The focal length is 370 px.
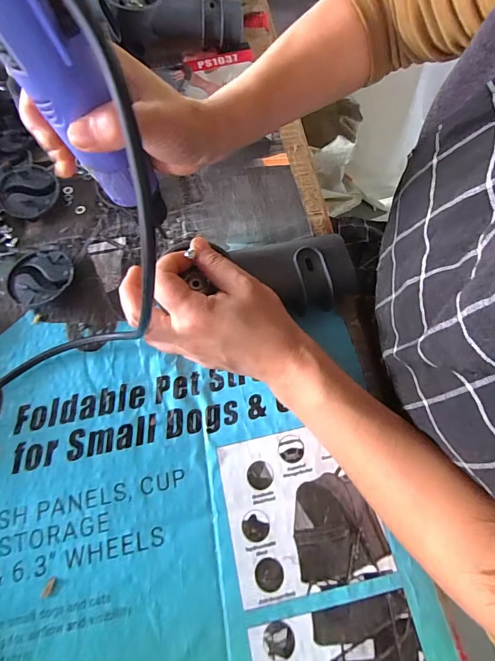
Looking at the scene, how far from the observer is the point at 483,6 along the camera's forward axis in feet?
0.620

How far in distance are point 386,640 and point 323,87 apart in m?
0.383

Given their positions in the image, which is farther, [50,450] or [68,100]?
[50,450]

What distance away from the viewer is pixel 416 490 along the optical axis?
22.5 cm

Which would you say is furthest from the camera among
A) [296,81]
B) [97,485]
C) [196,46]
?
[196,46]

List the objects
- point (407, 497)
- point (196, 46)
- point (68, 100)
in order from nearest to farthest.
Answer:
point (68, 100) → point (407, 497) → point (196, 46)

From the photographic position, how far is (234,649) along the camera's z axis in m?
0.265

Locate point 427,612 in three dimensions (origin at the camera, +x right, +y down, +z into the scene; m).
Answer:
(0.115, 0.176, 0.265)

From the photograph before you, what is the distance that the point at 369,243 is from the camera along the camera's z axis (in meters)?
0.488

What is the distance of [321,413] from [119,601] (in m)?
0.181

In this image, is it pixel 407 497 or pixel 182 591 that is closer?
pixel 407 497

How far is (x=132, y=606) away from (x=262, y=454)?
12.5 centimetres

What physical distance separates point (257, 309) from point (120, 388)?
13.7cm

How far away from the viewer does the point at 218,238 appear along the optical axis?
356 millimetres

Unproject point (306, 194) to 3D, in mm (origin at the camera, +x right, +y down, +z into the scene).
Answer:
(60, -142, 362)

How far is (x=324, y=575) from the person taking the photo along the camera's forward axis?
0.271 metres

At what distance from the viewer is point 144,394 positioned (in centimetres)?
30.9

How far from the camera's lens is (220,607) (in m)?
0.270

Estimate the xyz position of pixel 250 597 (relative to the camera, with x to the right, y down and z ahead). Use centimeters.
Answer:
(0.2, 17.1, 26.9)

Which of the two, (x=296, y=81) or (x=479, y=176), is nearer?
(x=479, y=176)

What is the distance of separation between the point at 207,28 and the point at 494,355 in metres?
0.487

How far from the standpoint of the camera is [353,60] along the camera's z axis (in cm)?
25.7

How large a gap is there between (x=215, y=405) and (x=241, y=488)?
0.203 feet
